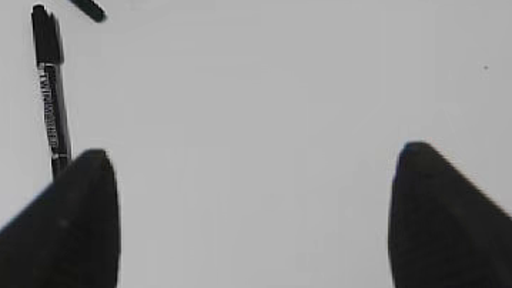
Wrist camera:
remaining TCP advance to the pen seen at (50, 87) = 27 cm.
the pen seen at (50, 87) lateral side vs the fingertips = Left.
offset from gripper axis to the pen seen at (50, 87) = 12 cm left, 12 cm down.
